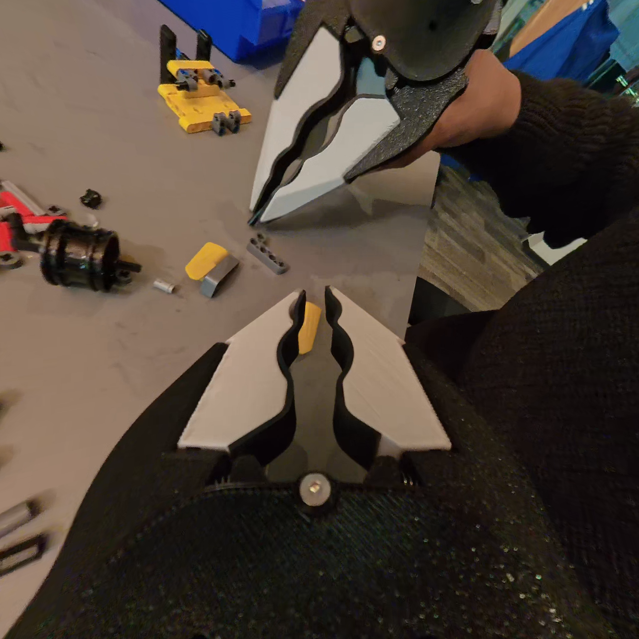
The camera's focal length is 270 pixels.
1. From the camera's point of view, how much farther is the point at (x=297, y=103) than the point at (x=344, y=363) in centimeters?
~5.2 centimeters
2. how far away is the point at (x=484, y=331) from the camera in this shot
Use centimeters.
~20.9 centimeters
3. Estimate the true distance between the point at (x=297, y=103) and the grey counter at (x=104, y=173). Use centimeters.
~12.4 centimeters
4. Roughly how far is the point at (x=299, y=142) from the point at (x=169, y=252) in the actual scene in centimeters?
~10.4 centimeters
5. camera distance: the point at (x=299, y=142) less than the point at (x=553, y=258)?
yes
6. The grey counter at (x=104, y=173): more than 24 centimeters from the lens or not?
no
